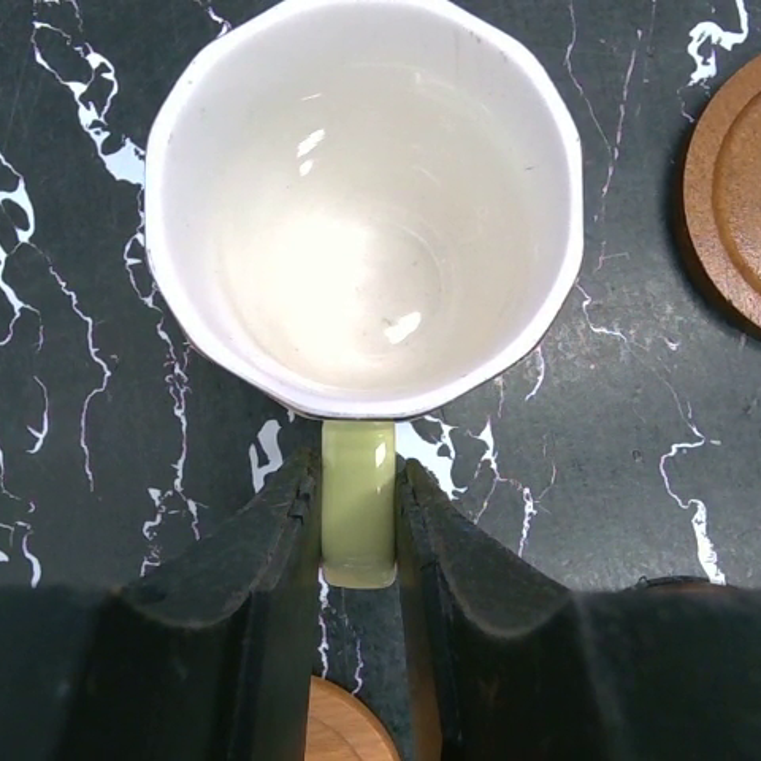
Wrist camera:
Q: how far away is the yellow-green mug from the gripper's fingertips in x, y and z? use cm and camera axes x right, y down, z forward, measuring from the fingertips.
A: [0.1, -7.2, 0.2]
